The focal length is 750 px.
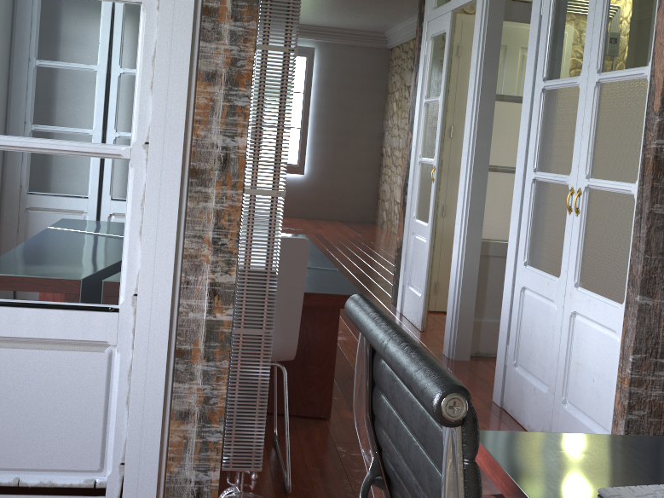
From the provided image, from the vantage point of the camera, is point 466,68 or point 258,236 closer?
point 258,236

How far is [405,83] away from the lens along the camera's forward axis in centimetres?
1080

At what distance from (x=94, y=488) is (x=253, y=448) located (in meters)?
0.46

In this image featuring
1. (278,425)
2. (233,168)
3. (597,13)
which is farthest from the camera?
(278,425)

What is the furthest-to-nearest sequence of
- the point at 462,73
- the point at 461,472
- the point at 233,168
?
1. the point at 462,73
2. the point at 233,168
3. the point at 461,472

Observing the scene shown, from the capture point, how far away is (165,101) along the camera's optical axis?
2.04 meters

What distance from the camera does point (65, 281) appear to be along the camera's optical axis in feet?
6.89

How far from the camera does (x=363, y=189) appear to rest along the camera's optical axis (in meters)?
12.1

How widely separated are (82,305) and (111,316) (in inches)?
3.4

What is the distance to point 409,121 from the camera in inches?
232

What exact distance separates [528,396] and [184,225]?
82.6 inches

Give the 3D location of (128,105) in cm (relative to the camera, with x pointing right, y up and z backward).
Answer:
(-57, 40, -205)

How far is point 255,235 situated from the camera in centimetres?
210

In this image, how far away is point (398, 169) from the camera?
428 inches

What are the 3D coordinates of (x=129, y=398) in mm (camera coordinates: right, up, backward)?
(-569, -419, -2155)

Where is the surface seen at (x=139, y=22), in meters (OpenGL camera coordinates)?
(-0.53, 0.62, -2.02)

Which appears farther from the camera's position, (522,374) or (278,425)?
(522,374)

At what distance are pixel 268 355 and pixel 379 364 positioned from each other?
112cm

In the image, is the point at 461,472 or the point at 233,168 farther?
the point at 233,168

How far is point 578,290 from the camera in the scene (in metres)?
3.17

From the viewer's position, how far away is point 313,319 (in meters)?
3.41

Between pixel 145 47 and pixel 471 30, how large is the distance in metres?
4.07

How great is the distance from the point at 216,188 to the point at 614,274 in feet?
5.40
